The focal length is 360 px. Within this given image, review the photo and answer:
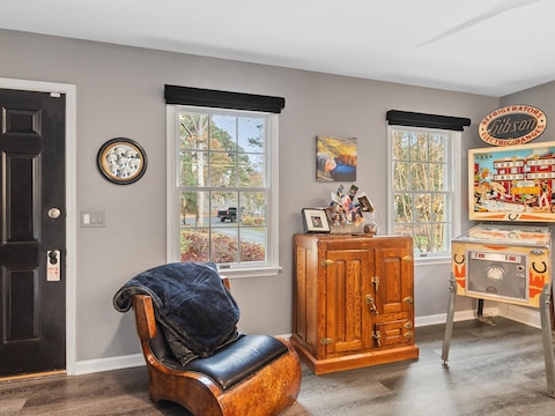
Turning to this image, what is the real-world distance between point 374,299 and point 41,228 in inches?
106

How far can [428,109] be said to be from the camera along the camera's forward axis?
3.93 metres

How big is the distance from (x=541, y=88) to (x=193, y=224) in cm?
391

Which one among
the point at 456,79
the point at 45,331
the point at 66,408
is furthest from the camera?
the point at 456,79

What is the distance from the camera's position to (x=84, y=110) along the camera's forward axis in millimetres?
2733

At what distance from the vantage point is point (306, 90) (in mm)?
3411

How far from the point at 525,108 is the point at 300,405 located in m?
3.27

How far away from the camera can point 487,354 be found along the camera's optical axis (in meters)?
3.16

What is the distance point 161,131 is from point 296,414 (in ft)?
7.63

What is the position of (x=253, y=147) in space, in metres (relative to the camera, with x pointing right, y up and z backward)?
(-0.22, 0.56, -3.29)

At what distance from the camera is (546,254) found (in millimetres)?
2624

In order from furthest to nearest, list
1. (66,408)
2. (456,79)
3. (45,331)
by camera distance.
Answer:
(456,79) > (45,331) > (66,408)

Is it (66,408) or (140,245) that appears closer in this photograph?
(66,408)

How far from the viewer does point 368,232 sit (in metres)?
3.33

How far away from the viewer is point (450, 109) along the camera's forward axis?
404 centimetres

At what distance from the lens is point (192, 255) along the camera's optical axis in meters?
3.10

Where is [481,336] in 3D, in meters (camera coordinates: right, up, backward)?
(2.00, -1.27, -3.58)

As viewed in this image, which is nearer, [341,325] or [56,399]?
[56,399]

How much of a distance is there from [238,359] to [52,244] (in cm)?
172

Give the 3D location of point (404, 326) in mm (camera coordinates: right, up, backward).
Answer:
(1075, -1011, -3075)

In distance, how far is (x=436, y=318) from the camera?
397cm

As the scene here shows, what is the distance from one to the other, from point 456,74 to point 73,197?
370cm

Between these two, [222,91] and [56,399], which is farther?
[222,91]
